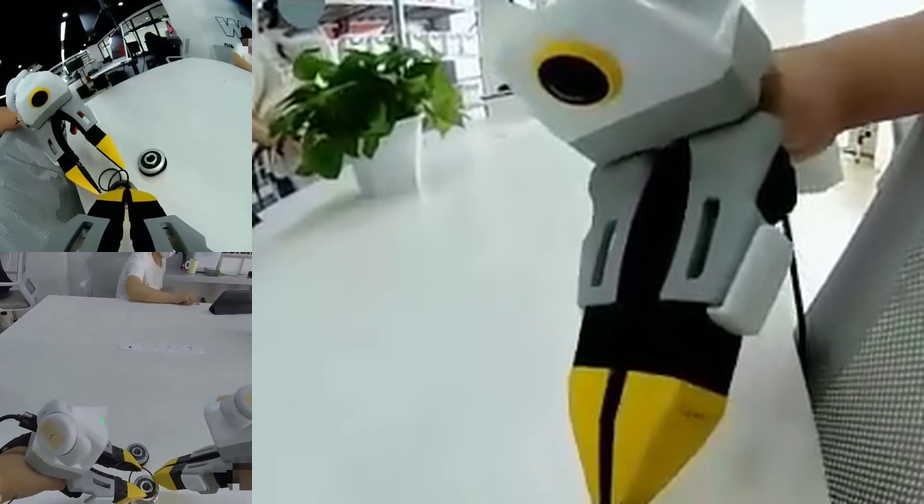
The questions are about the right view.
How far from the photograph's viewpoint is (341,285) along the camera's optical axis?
42.5 cm

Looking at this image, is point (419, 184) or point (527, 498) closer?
point (527, 498)

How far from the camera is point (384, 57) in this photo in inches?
28.34

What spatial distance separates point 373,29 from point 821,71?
422.4 centimetres

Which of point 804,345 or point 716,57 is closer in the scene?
point 716,57

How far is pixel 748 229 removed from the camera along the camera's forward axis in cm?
12.2

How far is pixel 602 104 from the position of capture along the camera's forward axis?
144mm

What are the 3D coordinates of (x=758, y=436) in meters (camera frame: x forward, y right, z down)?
(0.191, 0.081, 0.085)

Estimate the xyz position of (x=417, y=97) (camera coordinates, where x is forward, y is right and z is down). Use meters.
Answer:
(0.735, -0.302, -0.283)

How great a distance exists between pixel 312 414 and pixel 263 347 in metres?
0.15

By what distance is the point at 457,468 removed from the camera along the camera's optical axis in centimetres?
19.3

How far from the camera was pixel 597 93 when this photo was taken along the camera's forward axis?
5.49 inches

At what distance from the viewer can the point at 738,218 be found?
0.410 ft

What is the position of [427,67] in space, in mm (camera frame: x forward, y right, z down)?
(750, -294, -347)

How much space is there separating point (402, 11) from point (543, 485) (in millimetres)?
3975

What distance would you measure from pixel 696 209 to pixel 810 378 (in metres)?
0.17

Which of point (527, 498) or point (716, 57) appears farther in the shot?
point (527, 498)

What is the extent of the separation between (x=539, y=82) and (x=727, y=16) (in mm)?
62

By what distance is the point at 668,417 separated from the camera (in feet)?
0.39

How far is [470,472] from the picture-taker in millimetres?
190

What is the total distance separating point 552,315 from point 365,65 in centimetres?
65.5

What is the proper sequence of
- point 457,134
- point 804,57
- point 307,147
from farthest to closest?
point 457,134
point 307,147
point 804,57

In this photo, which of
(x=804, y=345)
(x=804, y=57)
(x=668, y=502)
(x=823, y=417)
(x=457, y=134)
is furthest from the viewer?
(x=457, y=134)
